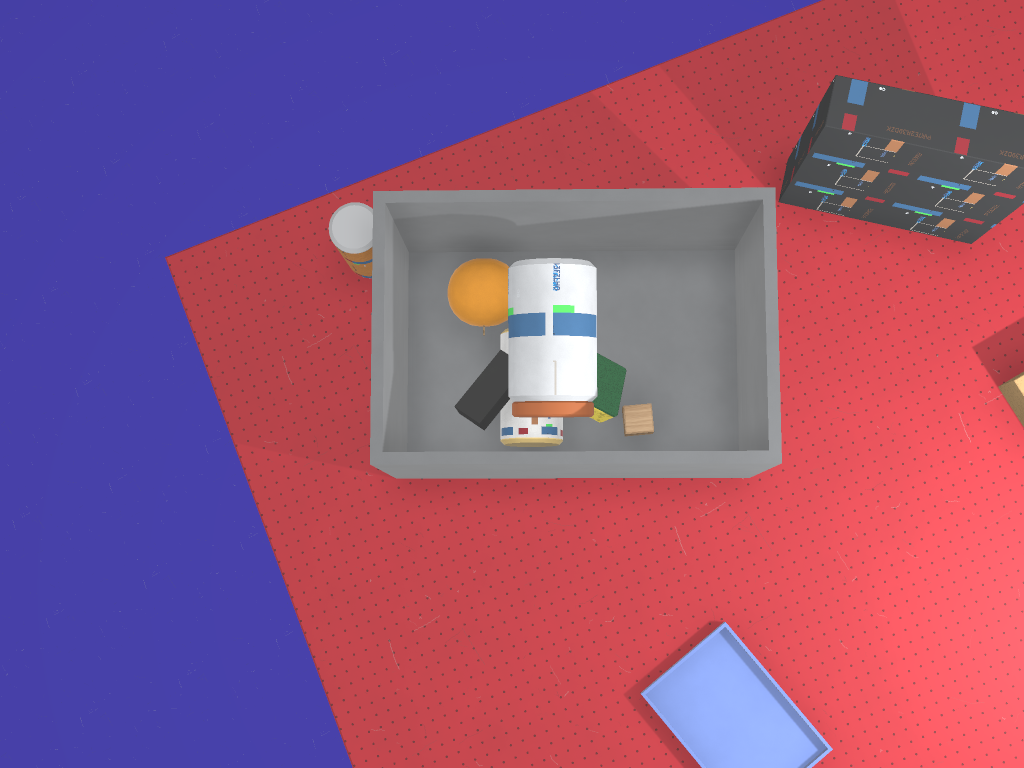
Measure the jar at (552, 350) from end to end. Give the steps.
Real span ≈ 15.0 cm
Endpoints: (552, 258), (552, 416)
Span in the image = 416 − 258 = 158 px
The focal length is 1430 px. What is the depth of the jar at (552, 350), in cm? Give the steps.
Depth = focal length × real span / span in the image = 1430 × 15.0 / 158 = 135.8 cm
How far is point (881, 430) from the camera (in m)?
1.529
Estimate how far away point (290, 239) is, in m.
1.577
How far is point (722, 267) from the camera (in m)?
1.554
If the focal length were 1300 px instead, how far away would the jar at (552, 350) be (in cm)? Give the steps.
Depth = focal length × real span / span in the image = 1300 × 15.0 / 158 = 123.4 cm
